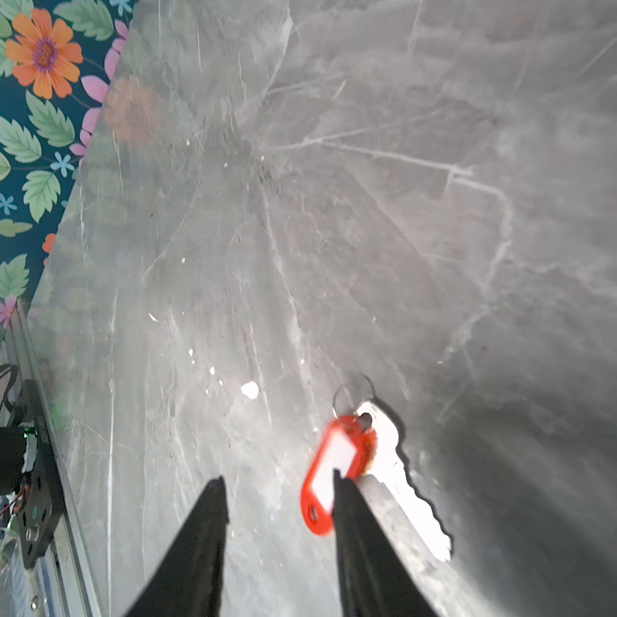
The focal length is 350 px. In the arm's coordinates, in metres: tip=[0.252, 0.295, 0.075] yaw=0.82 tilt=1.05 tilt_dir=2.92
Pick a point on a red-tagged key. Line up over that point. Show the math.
Red-tagged key: pixel (344, 453)
Where the gripper would land: (375, 478)
Gap right in the image ≈ -0.007 m
Gap up in the image ≈ 0.009 m
Image right, in the arm's axes = (cos(yaw), sin(yaw)) = (cos(0.82), sin(0.82)) = (0.682, 0.731)
Image up, in the arm's axes = (-sin(yaw), cos(yaw)) = (-0.731, 0.682)
Move = gap right * image right + gap up * image up = -0.007 * (0.682, 0.731) + 0.009 * (-0.731, 0.682) = (-0.011, 0.001) m
Goal = tip + move = (0.252, 0.295) + (-0.011, 0.001) = (0.241, 0.296) m
Distance to move = sqrt((-0.011)^2 + 0.001^2) = 0.011 m
Lined up to begin with (within 0.02 m)? 0.011 < 0.02, so yes
